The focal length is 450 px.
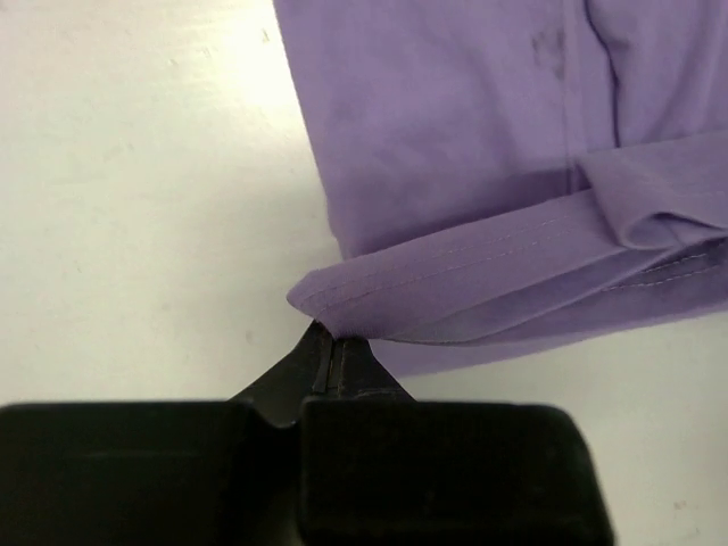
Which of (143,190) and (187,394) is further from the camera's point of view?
(187,394)

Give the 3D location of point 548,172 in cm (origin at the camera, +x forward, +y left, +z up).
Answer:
(21.3, -9.3, 5.0)

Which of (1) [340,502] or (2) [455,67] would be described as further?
(2) [455,67]

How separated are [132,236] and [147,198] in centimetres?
2.2

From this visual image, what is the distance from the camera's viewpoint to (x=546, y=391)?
264 millimetres

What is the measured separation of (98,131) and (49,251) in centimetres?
7.2

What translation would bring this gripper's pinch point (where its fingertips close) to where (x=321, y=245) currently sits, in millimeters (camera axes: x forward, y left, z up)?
(86, 13, 34)

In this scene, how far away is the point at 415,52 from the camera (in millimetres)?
205

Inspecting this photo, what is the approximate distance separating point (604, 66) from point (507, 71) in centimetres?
4.6

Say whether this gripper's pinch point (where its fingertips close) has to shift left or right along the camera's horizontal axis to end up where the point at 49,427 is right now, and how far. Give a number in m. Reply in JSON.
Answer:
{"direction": "left", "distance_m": 0.018}

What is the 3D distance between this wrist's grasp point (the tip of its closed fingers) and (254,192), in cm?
10.8

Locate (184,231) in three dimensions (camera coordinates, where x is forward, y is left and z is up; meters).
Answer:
(0.233, 0.089, 0.024)

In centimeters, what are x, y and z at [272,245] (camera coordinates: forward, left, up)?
(23.6, 4.4, 1.7)

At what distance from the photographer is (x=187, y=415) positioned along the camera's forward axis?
3.4 centimetres

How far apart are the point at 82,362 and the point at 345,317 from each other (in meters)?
0.206

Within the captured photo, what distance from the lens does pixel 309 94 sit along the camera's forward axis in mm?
212

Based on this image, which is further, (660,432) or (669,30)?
(660,432)

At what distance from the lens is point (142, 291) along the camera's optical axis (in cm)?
24.4

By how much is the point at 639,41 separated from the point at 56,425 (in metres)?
0.250

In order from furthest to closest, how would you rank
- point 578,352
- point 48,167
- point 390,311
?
point 578,352 > point 48,167 > point 390,311

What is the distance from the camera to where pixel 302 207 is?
229 mm

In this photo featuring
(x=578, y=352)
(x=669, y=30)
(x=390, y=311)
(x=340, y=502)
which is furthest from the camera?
(x=578, y=352)

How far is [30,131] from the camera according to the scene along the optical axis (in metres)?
0.217

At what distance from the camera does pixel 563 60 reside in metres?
0.205

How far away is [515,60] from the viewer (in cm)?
20.4

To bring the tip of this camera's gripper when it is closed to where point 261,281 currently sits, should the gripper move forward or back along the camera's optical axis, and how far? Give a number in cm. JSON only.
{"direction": "forward", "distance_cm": 9.3}

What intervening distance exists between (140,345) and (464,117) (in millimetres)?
214
